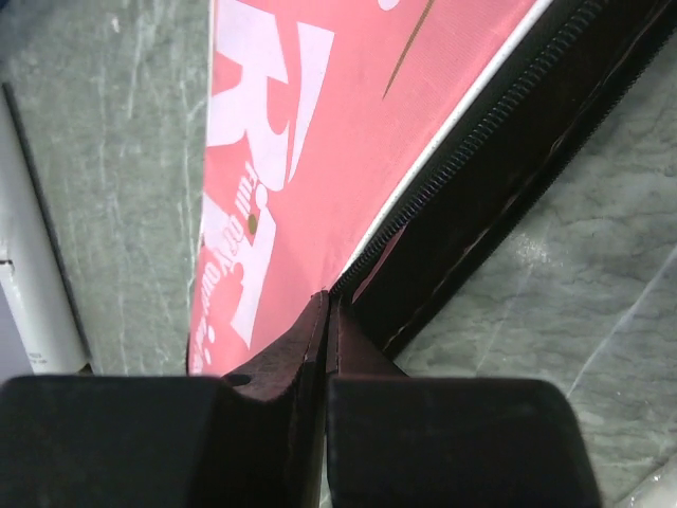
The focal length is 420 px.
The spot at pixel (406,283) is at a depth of 19.0 cm.
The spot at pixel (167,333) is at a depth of 42.7 cm.
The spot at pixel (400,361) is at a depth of 24.5 cm.
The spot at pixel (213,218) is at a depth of 28.1 cm.
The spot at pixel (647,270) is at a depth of 15.6 cm.
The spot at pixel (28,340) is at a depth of 56.5 cm.
